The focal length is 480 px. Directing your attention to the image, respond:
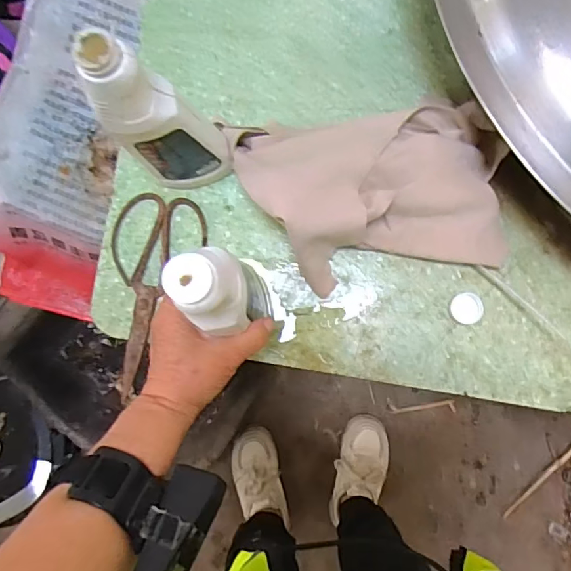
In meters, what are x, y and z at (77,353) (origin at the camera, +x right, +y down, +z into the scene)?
(-0.502, 0.164, 1.165)

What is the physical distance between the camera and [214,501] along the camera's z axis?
0.307 meters

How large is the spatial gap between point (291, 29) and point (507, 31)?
8.57 inches

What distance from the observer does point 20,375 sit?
3.301 feet

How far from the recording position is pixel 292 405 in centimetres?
113.9

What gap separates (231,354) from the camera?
368 mm

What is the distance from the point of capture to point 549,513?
1099 millimetres

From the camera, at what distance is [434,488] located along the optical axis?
1.111m

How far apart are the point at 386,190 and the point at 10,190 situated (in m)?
0.684

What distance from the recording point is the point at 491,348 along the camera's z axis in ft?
1.562

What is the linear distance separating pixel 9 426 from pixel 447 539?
1002mm

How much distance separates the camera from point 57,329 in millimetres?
1108

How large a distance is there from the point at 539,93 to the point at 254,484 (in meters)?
0.899

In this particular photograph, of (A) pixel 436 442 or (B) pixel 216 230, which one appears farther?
(A) pixel 436 442

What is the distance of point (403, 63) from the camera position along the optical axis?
502mm

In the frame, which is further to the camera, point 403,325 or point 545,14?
point 403,325

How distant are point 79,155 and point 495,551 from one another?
3.942 ft

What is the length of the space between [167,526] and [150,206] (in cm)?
32.0

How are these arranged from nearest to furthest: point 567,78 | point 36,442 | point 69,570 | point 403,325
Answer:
point 69,570, point 567,78, point 403,325, point 36,442

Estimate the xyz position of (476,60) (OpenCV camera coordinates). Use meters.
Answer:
(0.159, -0.188, 0.403)

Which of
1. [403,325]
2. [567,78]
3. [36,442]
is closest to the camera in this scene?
[567,78]

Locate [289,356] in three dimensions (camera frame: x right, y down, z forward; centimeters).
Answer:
(0.4, 7.2, 48.4)

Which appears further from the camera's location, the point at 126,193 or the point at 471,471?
the point at 471,471
